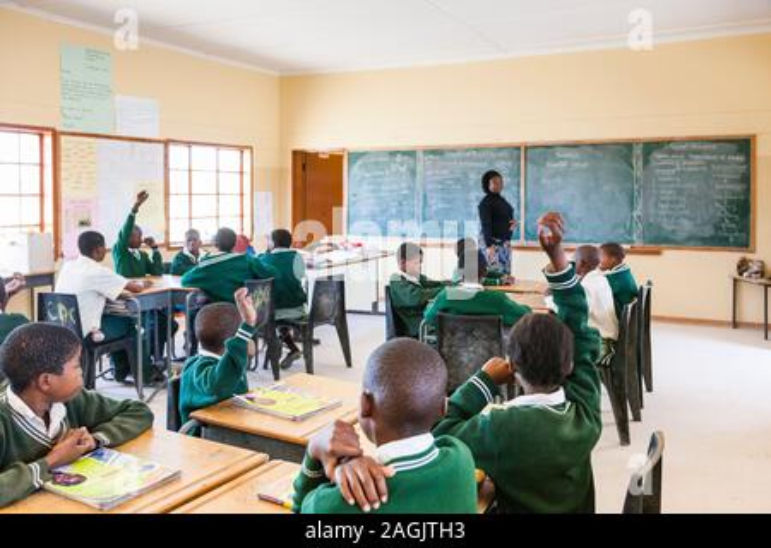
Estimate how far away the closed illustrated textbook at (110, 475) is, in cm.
156.3
